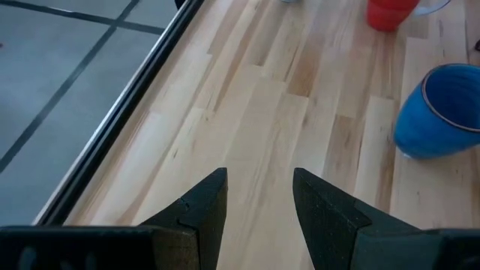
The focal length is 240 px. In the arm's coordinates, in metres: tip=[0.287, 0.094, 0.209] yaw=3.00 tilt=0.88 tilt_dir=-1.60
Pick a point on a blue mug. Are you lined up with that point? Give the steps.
Blue mug: at (437, 127)
Spot straight below the gripper: (273, 242)
Error right in the picture ≈ 0.176 m
Error up in the picture ≈ 0.096 m
Picture right, in the arm's axes = (cos(yaw), sin(yaw)) = (cos(3.00), sin(3.00)) = (-0.990, 0.141)
Picture up, in the arm's axes = (-sin(yaw), cos(yaw)) = (-0.141, -0.990)
Move = error right × picture right + error up × picture up = 0.176 × (-0.990, 0.141) + 0.096 × (-0.141, -0.990) = (-0.188, -0.070) m
New position = tip + move = (0.287, 0.094) + (-0.188, -0.070) = (0.099, 0.024) m
Length of the move = √((-0.188)² + (-0.070)²) = 0.201 m
Lined up (within 0.02 m)? 0.201 ≥ 0.02, so no
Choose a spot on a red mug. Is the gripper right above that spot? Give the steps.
Red mug: at (379, 19)
Spot straight below the gripper: (273, 242)
Error right in the picture ≈ 0.203 m
Error up in the picture ≈ 0.346 m
Picture right, in the arm's axes = (cos(yaw), sin(yaw)) = (cos(3.00), sin(3.00)) = (-0.990, 0.141)
Picture up, in the arm's axes = (-sin(yaw), cos(yaw)) = (-0.141, -0.990)
Move = error right × picture right + error up × picture up = 0.203 × (-0.990, 0.141) + 0.346 × (-0.141, -0.990) = (-0.250, -0.314) m
New position = tip + move = (0.287, 0.094) + (-0.250, -0.314) = (0.037, -0.220) m
Length of the move = √((-0.250)² + (-0.314)²) = 0.401 m
Lined up (within 0.02 m)? 0.401 ≥ 0.02, so no
